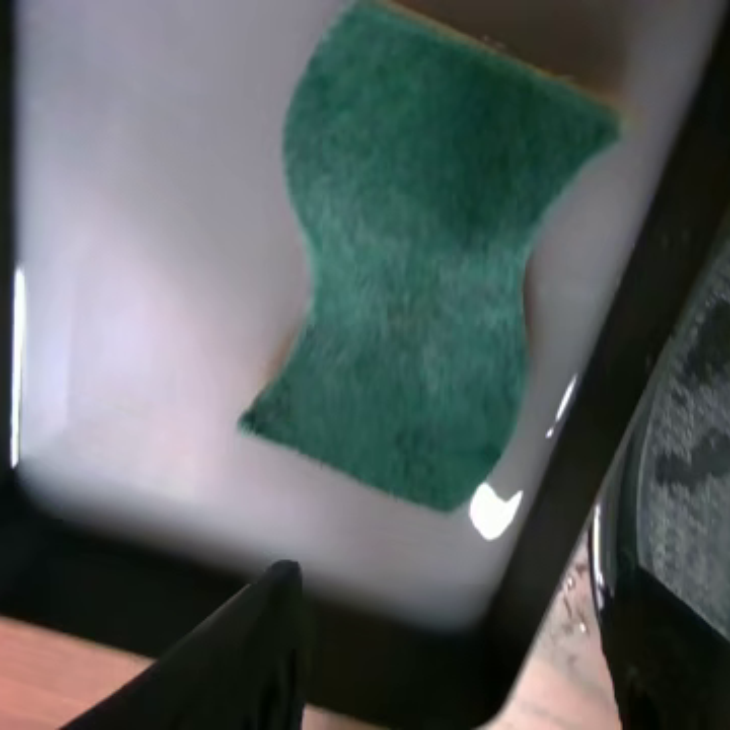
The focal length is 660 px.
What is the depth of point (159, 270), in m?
0.191
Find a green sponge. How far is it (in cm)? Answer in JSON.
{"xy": [441, 138], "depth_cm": 14.3}
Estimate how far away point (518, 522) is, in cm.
21.1
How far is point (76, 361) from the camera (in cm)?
20.6
